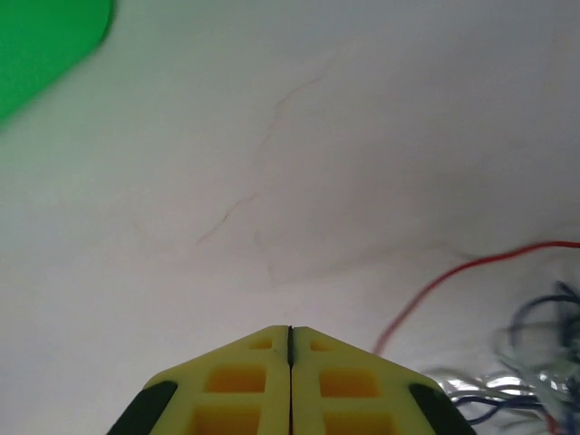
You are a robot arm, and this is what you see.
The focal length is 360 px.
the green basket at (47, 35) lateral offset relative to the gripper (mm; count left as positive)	+121
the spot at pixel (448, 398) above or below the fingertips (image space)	below
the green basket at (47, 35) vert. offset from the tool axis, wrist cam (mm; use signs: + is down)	-74
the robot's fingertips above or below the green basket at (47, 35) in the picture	below
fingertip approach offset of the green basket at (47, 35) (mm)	125
